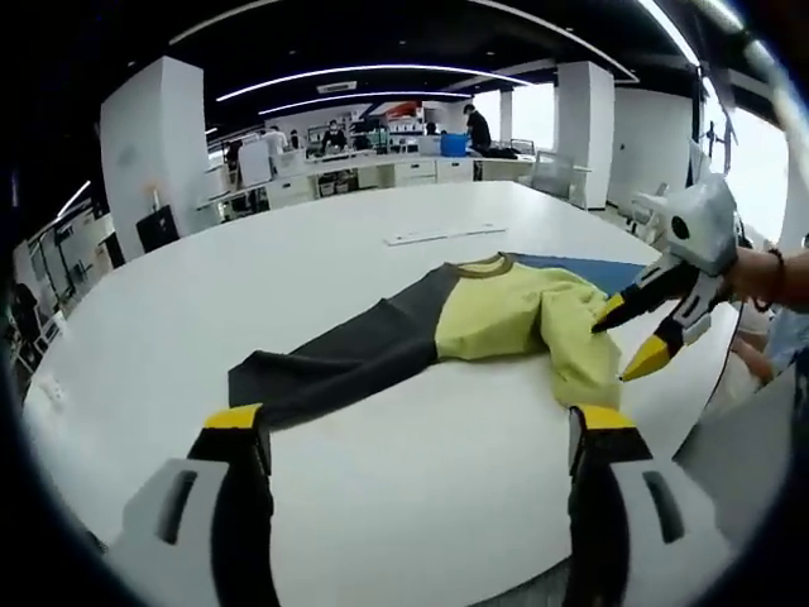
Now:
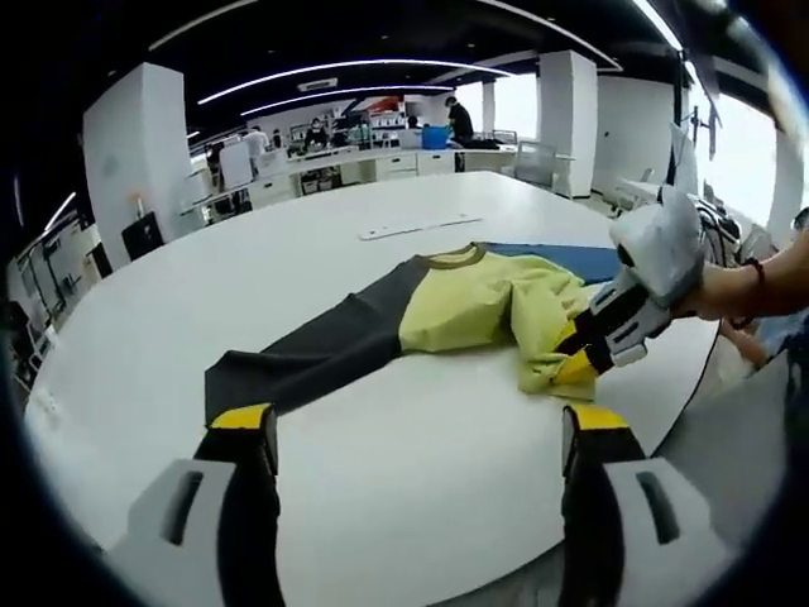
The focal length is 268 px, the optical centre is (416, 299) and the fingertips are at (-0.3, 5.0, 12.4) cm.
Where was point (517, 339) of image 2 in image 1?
[550, 349]
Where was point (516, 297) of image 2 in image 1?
[545, 308]
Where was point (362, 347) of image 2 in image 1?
[396, 353]
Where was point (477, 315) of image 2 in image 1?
[512, 324]
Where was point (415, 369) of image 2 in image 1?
[450, 377]
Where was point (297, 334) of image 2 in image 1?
[328, 337]
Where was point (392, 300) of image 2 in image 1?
[425, 307]
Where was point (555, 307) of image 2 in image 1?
[584, 317]
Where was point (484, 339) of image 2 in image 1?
[518, 348]
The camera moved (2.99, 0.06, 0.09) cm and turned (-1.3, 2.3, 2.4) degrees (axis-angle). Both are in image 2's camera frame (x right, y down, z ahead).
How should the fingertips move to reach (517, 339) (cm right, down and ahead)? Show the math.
In image 1: (550, 349)
Lens distortion: too large to triangulate
Depth by eye ≈ 26.6 cm
Right of the camera ≈ 10.6 cm
Down from the camera ≈ 4.3 cm
From the fingertips = (right, down, depth) - fingertips = (10.6, 4.3, 26.6) - (-0.3, 5.0, 12.4) = (10.9, -0.7, 14.2) cm
Would the fingertips close on that exact spot? no
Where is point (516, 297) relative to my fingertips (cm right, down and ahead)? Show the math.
In image 1: (545, 308)
Lens distortion: too large to triangulate
Depth by eye ≈ 27.4 cm
Right of the camera ≈ 10.8 cm
Down from the camera ≈ -0.2 cm
From the fingertips = (right, down, depth) - fingertips = (10.8, -0.2, 27.4) - (-0.3, 5.0, 12.4) = (11.1, -5.2, 15.0) cm
Would the fingertips close on that exact spot? no
